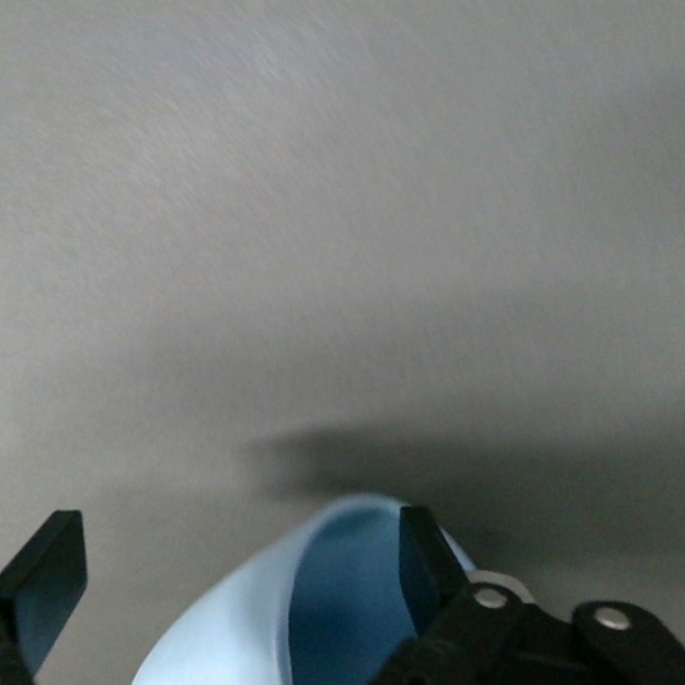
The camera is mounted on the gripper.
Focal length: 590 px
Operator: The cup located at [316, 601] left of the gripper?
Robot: No
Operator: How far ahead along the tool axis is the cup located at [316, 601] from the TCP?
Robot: Roughly 12 mm
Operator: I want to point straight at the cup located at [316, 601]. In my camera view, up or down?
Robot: Down
